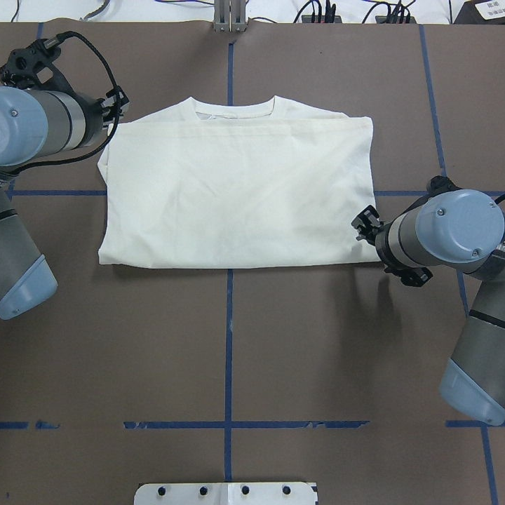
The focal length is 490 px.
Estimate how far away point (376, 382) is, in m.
0.788
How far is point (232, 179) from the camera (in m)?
0.899
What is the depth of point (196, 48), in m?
1.022
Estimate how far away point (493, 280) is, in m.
0.549
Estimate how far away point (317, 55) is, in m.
1.022
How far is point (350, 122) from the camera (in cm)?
94.1
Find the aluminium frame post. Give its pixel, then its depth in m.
(229, 15), 0.993 m
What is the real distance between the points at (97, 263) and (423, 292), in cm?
56.3
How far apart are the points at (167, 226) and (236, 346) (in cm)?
23.8
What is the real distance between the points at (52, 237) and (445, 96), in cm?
80.2
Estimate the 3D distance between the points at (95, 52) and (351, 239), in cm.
65.5
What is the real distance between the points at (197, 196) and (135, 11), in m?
0.603
